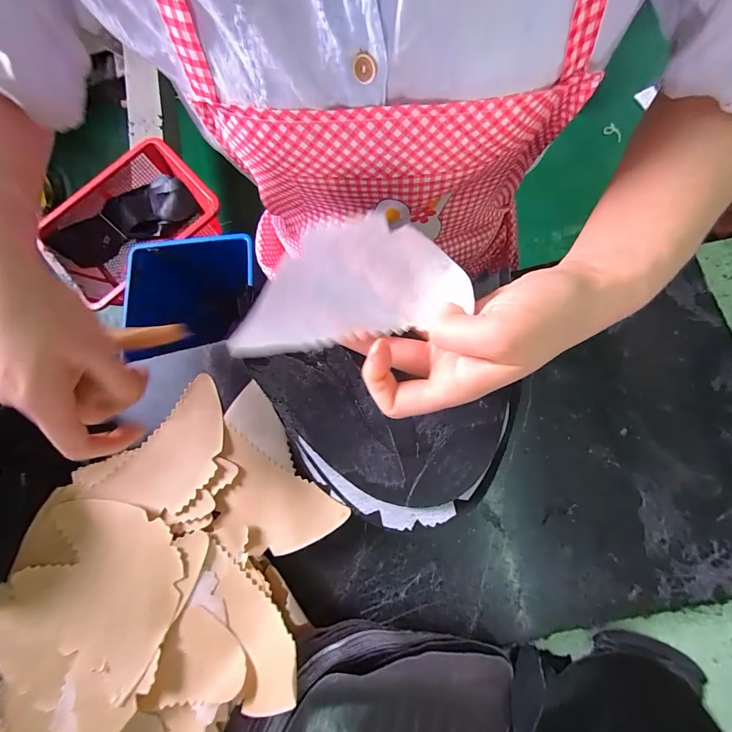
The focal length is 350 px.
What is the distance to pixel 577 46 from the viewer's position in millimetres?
162

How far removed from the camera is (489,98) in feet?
0.563

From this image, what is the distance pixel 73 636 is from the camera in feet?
0.894

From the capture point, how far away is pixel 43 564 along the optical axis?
0.286m

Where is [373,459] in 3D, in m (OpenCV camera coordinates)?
(0.005, 0.068, 0.255)

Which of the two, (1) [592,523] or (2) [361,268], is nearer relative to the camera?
(2) [361,268]

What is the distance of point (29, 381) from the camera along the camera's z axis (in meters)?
0.209

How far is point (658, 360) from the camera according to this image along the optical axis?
0.307m

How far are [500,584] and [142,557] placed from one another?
0.944 ft

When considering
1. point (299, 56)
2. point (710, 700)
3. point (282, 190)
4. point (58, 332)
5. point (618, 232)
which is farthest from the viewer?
point (710, 700)

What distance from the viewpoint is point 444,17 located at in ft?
0.474

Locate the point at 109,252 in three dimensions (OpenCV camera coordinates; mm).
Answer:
(-683, -303, 932)

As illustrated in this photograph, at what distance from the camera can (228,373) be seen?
0.342m

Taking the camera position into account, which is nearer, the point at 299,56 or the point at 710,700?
the point at 299,56

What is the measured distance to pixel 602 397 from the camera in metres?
0.305

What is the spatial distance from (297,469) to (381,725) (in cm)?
19.5

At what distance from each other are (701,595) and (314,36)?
0.441 metres

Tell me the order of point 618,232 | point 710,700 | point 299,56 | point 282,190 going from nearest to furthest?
point 299,56 < point 618,232 < point 282,190 < point 710,700

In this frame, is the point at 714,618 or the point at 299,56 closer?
the point at 299,56

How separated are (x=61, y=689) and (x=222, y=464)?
0.610ft

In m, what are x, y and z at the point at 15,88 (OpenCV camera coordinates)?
(-0.221, -0.175, 0.219)

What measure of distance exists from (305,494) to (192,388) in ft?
0.487

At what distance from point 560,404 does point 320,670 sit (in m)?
0.281
